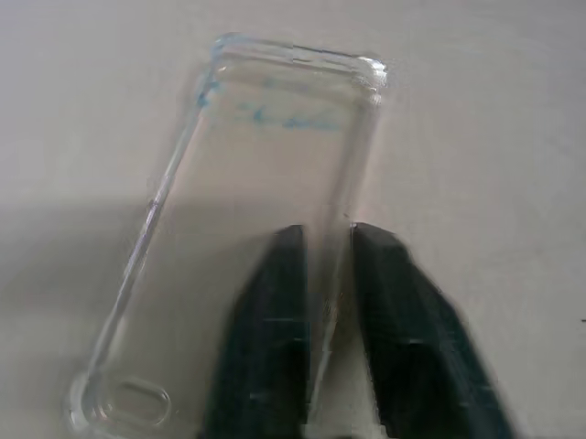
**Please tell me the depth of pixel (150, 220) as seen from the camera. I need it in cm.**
11

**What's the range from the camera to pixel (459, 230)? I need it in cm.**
10

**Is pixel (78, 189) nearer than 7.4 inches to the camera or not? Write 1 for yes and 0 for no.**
1

